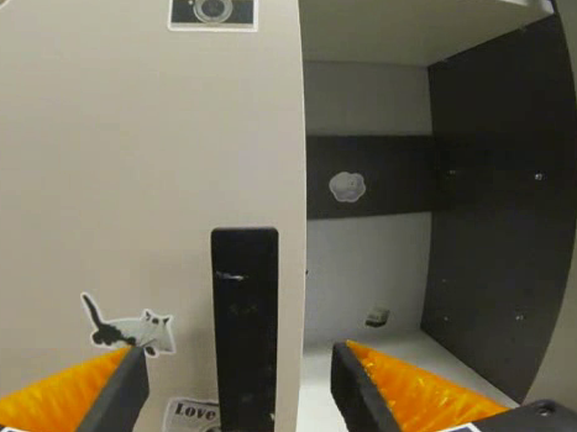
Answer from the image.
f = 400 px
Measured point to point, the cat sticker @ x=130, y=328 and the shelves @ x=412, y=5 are 33.2 cm apart.
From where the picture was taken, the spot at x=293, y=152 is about 20.2 cm away.
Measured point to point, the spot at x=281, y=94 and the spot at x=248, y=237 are 8.5 cm apart.
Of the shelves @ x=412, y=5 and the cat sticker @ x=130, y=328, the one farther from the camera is the shelves.
